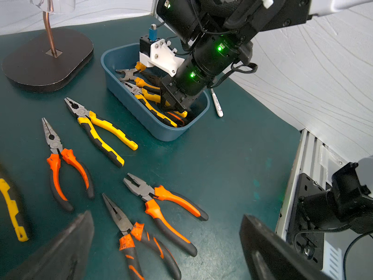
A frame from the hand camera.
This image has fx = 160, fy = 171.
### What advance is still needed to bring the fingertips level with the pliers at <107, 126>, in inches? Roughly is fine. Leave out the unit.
9

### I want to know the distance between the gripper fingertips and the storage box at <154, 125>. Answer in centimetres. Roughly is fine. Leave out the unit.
23

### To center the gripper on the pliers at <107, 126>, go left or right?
left

